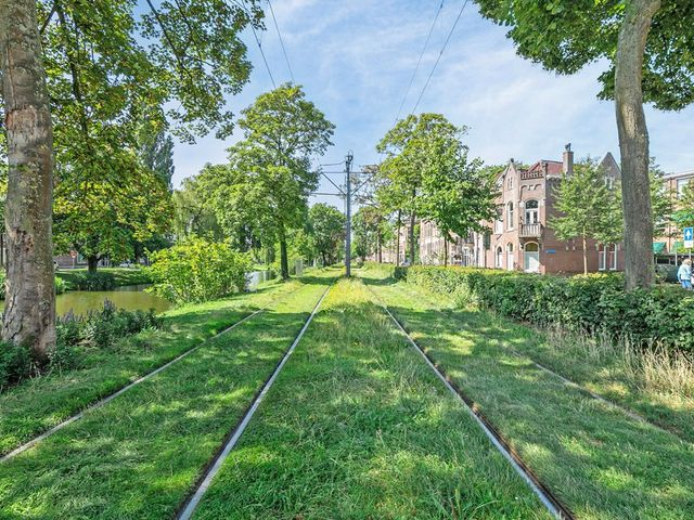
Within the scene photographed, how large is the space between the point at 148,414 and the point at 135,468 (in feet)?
3.54

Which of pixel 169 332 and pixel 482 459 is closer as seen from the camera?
pixel 482 459

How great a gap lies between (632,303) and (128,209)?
10.7 metres

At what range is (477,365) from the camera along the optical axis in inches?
223

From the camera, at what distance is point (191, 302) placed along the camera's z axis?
49.0 ft

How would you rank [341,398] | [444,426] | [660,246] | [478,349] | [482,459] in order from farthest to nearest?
1. [660,246]
2. [478,349]
3. [341,398]
4. [444,426]
5. [482,459]

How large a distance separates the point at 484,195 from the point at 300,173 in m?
12.6

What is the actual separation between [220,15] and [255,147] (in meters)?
14.8

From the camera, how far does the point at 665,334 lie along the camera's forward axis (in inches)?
202

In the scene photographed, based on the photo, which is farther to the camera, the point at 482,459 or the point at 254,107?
the point at 254,107

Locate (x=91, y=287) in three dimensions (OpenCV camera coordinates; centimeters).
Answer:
(-1932, 209, 2819)

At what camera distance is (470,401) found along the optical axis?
4.31 meters

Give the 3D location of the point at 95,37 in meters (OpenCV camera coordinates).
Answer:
(-5.23, -4.64, 7.77)

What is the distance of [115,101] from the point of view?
843 centimetres

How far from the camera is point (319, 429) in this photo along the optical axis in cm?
357

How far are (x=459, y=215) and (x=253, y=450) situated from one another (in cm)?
1552

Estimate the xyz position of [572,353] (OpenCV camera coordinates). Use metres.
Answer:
(3.75, 1.56, 6.21)

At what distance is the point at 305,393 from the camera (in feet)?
14.8

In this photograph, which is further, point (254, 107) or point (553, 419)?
point (254, 107)

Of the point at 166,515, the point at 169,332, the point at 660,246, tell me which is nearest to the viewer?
the point at 166,515

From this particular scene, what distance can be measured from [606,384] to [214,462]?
15.8 ft

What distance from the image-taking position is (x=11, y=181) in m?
5.07

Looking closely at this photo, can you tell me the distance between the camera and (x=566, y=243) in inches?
1321
